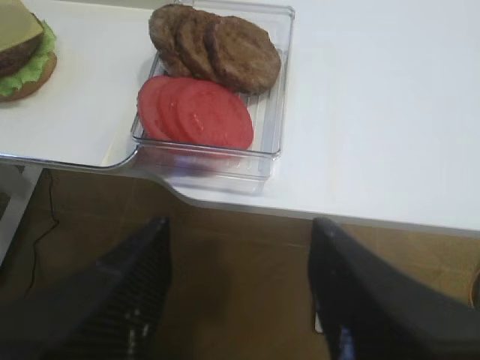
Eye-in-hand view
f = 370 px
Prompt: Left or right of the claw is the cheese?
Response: left

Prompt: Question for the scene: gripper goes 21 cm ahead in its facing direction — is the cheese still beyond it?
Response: yes

